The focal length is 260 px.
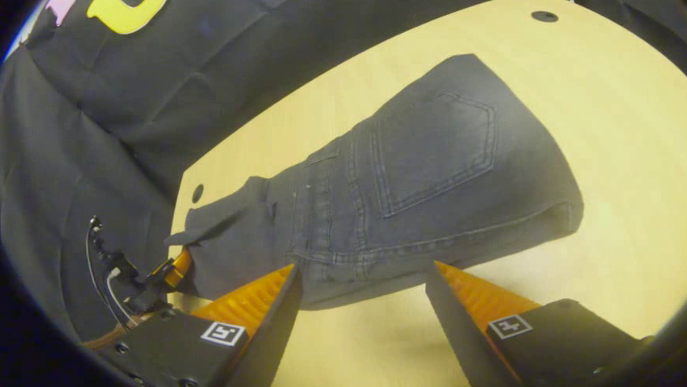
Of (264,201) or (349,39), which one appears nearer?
(264,201)

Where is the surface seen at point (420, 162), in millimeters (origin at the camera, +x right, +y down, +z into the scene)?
(66, -29, 206)

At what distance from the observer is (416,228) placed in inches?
7.37

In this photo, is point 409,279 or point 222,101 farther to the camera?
point 222,101

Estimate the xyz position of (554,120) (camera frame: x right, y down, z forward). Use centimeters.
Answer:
(22.9, -8.2, 19.1)

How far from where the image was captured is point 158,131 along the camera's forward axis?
711mm

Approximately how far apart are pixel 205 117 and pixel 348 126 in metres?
0.59

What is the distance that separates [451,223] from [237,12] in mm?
683

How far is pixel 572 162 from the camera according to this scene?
168 mm

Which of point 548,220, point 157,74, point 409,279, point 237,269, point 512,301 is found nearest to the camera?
point 512,301

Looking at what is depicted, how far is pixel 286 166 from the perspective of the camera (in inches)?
15.82

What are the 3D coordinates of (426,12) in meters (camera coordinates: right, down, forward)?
(0.209, -0.528, 0.465)

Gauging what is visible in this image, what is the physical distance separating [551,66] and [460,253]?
308 millimetres

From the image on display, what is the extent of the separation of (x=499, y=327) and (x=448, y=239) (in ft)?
0.33

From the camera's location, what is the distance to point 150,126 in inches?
27.03

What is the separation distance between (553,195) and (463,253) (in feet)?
0.26

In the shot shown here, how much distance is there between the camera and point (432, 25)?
0.38 meters

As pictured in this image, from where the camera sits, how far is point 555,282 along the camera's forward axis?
143 mm

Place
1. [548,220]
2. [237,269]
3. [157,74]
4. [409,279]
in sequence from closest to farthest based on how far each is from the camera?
[548,220] → [409,279] → [237,269] → [157,74]

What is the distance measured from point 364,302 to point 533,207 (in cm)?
18.9

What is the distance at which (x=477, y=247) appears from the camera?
0.521ft

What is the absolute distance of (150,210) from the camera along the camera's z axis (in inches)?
31.69

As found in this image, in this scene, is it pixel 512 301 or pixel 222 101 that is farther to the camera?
pixel 222 101
